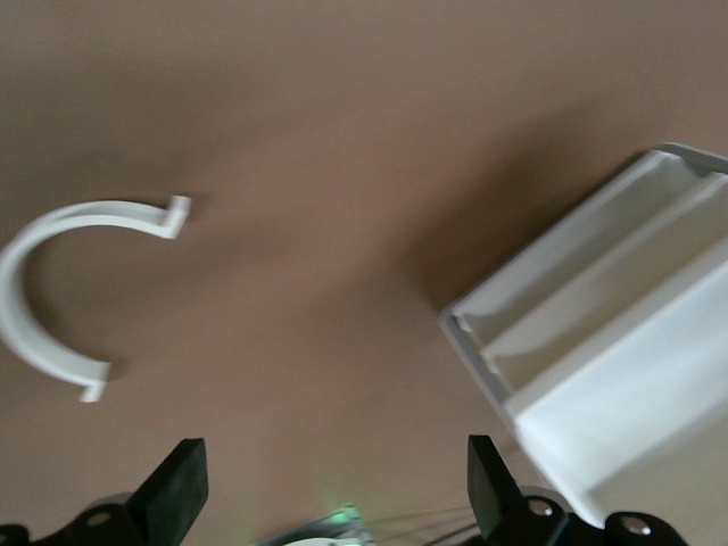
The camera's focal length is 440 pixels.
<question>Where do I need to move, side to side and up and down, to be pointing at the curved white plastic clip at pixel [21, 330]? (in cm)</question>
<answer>25 centimetres to the left, 1 centimetre up</answer>
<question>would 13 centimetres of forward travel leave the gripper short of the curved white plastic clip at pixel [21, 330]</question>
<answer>yes</answer>
